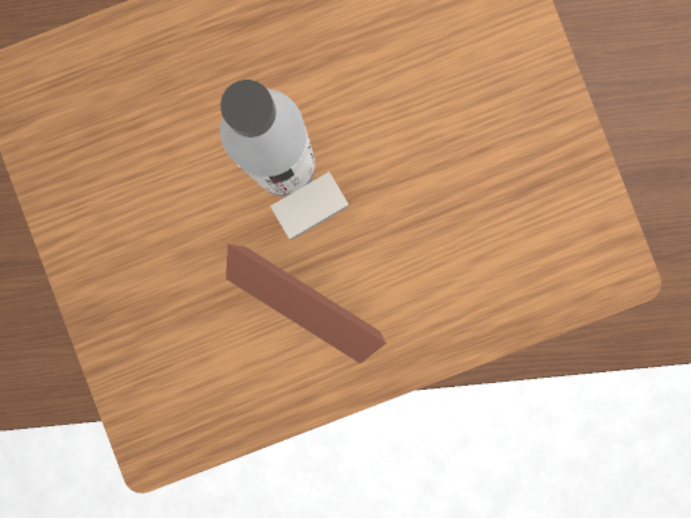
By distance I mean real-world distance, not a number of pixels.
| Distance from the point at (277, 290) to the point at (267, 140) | 15 cm |
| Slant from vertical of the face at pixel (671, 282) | 90 deg |
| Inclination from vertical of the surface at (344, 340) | 25 deg |
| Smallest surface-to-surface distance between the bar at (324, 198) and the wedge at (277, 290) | 3 cm |
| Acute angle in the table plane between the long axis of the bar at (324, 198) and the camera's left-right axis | 30 deg |
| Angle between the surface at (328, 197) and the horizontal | 0 deg |
